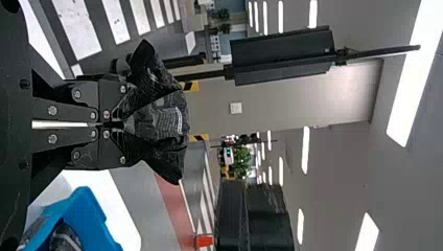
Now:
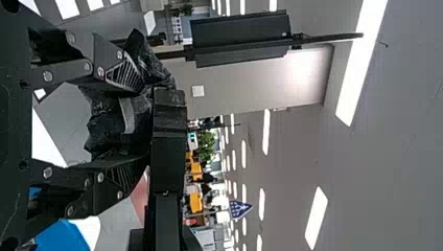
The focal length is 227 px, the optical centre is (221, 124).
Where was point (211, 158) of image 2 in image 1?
[247, 174]
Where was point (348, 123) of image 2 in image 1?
[403, 144]
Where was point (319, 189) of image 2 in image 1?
[367, 216]
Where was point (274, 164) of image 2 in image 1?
[313, 184]
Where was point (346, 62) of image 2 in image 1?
[398, 76]
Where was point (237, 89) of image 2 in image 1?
[276, 106]
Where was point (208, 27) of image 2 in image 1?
[248, 47]
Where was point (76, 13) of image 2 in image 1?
[127, 37]
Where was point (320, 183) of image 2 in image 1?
[369, 209]
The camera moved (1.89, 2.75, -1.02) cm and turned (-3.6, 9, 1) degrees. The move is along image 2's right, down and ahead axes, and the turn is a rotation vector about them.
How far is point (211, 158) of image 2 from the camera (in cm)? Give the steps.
In image 1: (247, 174)
Lens distortion: small
With the camera's turn undone = (247, 174) rotated by (3.6, -9, -1) degrees = (212, 159)
Shift in x = 212 − 211 = 1 px, too small to triangulate
Depth by eye ≈ 712.0 cm
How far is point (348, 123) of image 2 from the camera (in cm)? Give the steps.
In image 1: (403, 144)
Lens distortion: small
With the camera's turn undone = (403, 144) rotated by (3.6, -9, -1) degrees = (350, 126)
Shift in y = 126 − 123 = 3 px, too small to triangulate
Depth by eye ≈ 235.0 cm
